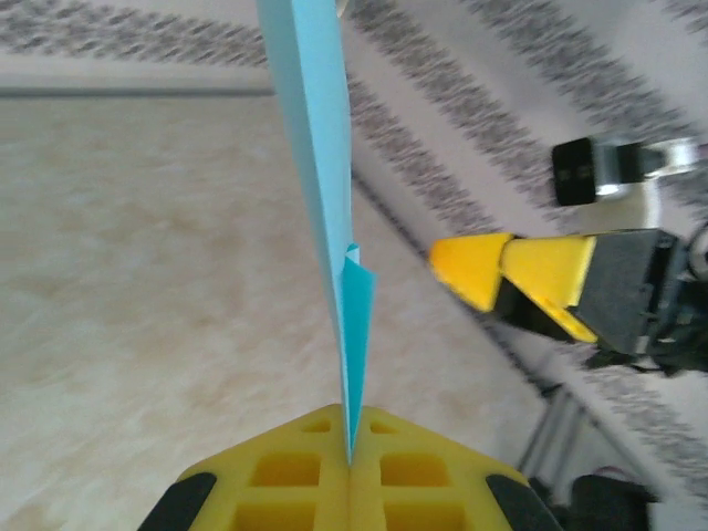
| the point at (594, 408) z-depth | 70.0 centimeters |
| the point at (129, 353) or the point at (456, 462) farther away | The point at (129, 353) |
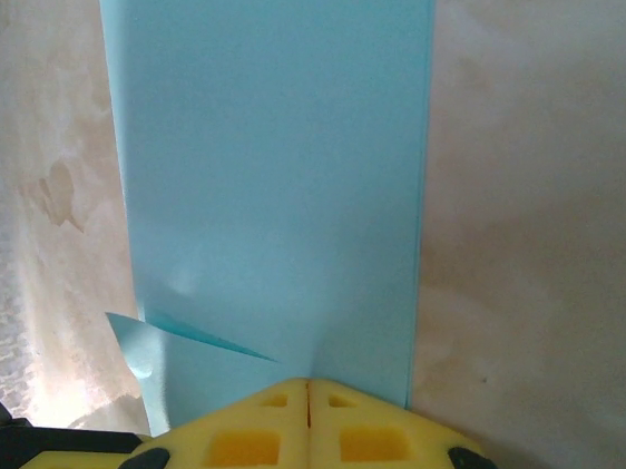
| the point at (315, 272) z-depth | 8.6 centimeters |
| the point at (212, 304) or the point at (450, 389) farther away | The point at (212, 304) |
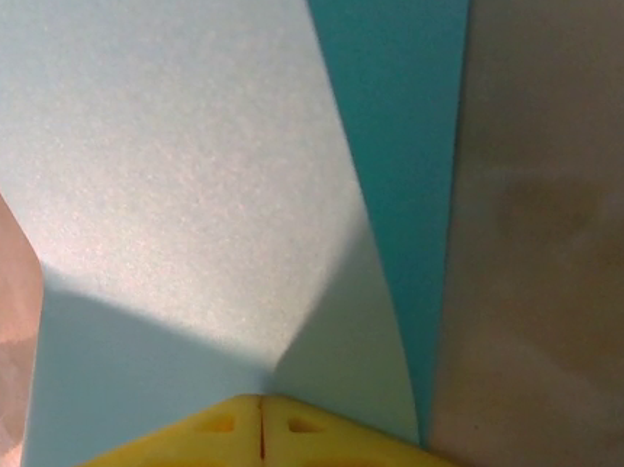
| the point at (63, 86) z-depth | 10.7 centimeters |
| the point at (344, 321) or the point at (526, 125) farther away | The point at (344, 321) |
